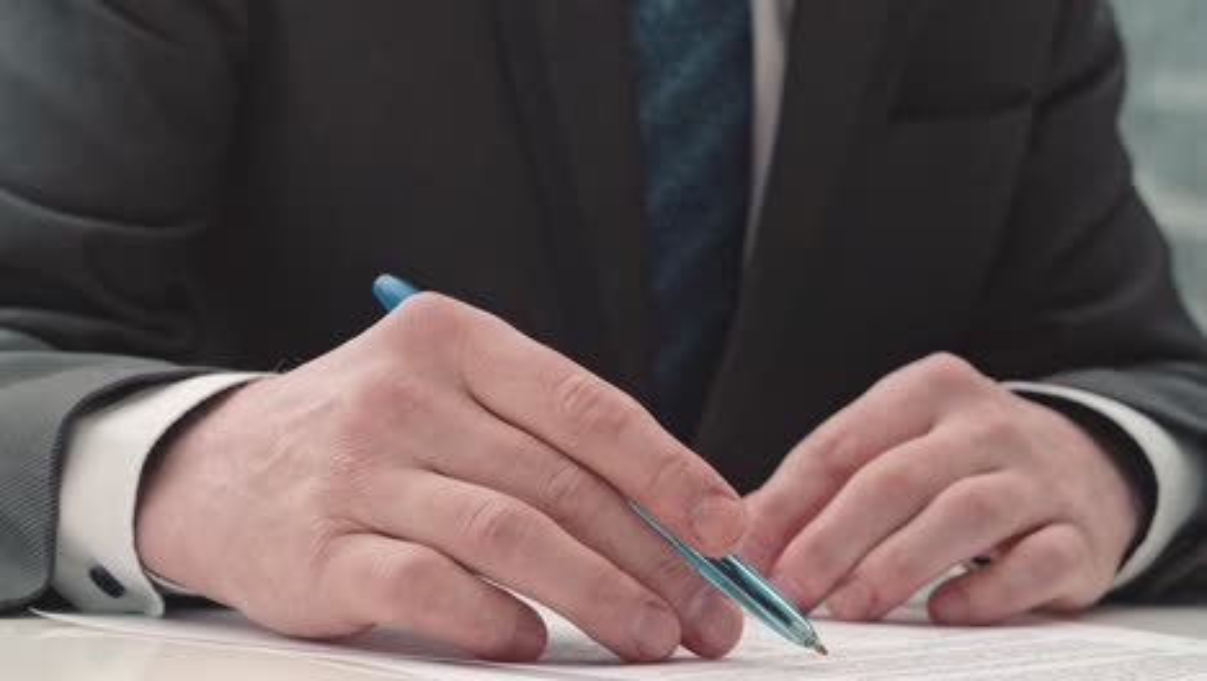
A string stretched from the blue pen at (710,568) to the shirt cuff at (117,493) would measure 165 millimetres.
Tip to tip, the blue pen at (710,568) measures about 139 millimetres.
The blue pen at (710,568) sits 727 millimetres from the camera.
